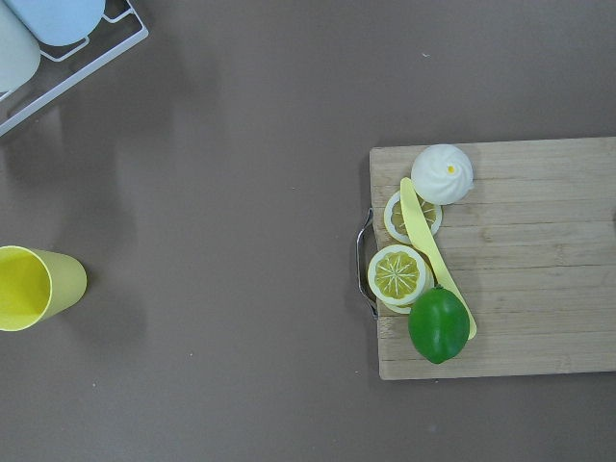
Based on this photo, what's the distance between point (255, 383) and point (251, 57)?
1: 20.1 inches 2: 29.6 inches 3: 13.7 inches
3: 13.7 inches
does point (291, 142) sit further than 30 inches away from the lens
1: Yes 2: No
2: No
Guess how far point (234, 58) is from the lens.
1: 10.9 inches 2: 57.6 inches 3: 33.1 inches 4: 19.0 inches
4: 19.0 inches
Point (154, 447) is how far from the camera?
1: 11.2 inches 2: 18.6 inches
2: 18.6 inches
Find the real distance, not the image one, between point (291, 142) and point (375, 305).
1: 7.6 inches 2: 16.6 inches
1: 7.6 inches
